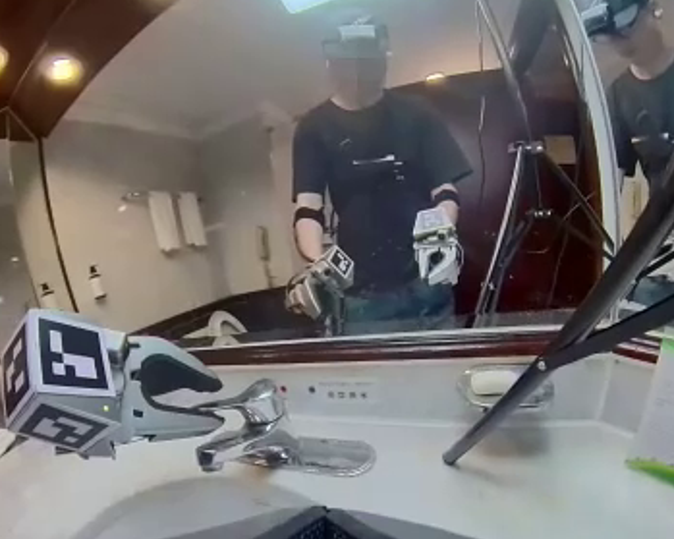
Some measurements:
Q1. How far is the surface at (265, 120) from me, looking through this camera? [cm]
A1. Around 199.9 cm.

Q2. Determine whether the surface at (89, 325) or the surface at (385, 371) is closer to the camera.
A2. The surface at (89, 325), I think.

Q3. Quick one: depth of the surface at (196, 203)? [cm]
A3. Close to 191.2 cm.

Q4. Could you estimate how far the surface at (178, 505) is from the camera? [cm]
A4. The surface at (178, 505) sits about 25.9 cm away.

Q5. For this image, determine the depth of the surface at (593, 418). [cm]
A5. 28.5 cm, roughly.

